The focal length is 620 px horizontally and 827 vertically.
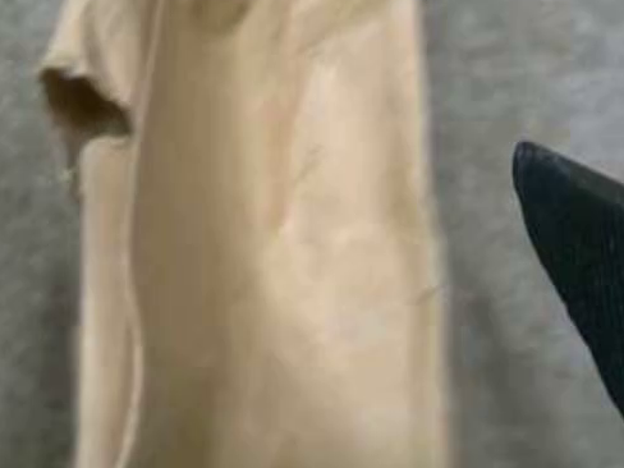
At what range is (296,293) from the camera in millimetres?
148

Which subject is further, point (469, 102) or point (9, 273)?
point (469, 102)

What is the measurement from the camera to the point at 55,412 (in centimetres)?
14.5

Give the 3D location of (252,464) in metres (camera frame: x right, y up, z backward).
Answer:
(-0.013, -0.036, -0.134)

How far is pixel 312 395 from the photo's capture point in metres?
0.141

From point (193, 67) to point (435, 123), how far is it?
0.086 metres

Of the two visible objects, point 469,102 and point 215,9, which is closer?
point 215,9

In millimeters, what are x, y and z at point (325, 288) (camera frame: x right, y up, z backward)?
(2, -9, -148)

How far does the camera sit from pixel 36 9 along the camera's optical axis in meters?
0.175

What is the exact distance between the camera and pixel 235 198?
148 millimetres

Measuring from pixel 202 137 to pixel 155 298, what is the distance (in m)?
0.033

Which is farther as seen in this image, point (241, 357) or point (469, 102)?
point (469, 102)

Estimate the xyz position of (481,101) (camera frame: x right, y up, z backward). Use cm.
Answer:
(5.2, 3.2, -20.7)

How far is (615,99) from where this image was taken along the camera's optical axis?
0.719 feet

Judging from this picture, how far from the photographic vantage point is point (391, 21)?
16.3cm

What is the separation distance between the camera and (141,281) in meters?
0.121

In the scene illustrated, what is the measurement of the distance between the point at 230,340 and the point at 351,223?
3.6cm

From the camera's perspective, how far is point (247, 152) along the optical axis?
152 mm

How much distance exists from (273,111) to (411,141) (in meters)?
0.034

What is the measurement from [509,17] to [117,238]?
0.510 feet
